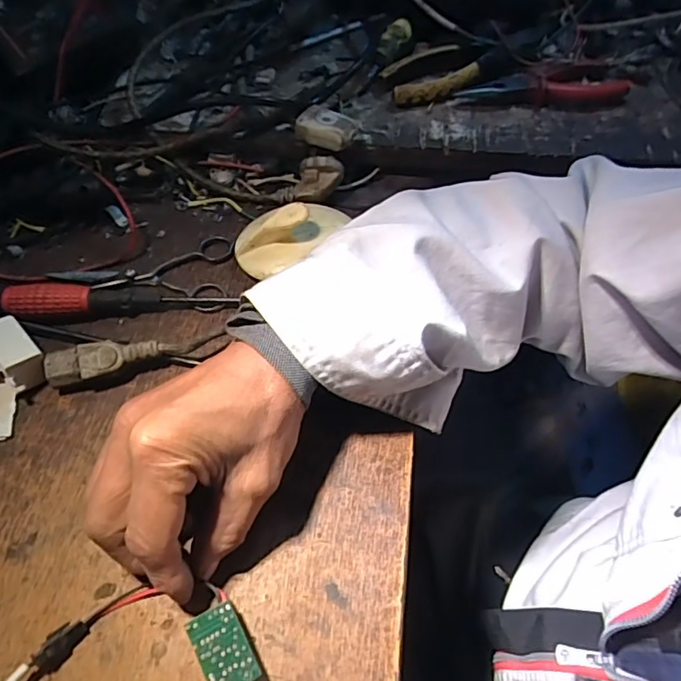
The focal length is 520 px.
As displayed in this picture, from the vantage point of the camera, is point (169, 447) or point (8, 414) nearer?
point (169, 447)

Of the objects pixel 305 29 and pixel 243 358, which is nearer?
pixel 243 358

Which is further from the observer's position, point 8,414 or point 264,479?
point 8,414

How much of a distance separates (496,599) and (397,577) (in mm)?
272

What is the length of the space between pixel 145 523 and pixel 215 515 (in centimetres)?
3.6

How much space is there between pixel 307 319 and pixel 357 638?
0.162 meters

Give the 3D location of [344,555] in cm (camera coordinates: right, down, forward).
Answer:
(0.2, 11.6, 28.1)

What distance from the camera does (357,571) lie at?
0.906ft

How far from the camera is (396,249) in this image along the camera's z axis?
0.291 meters

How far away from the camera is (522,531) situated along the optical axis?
1.718 feet

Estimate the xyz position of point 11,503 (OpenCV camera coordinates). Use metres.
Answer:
(-0.184, 0.091, 0.290)

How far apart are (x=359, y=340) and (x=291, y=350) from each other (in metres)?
0.035

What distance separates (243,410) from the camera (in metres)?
0.245

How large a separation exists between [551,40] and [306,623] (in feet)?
1.752

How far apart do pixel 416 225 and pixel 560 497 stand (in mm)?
412

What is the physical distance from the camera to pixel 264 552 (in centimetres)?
28.0

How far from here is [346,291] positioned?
10.95 inches

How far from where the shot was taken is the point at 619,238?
0.311 metres

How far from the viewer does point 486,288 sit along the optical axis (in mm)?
310

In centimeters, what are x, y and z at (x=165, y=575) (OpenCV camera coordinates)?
(-8.0, 10.8, 23.8)

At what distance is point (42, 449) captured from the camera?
1.009 ft

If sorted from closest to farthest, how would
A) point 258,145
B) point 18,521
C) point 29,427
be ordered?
point 18,521, point 29,427, point 258,145

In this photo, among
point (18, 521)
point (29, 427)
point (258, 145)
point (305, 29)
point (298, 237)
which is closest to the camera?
point (18, 521)
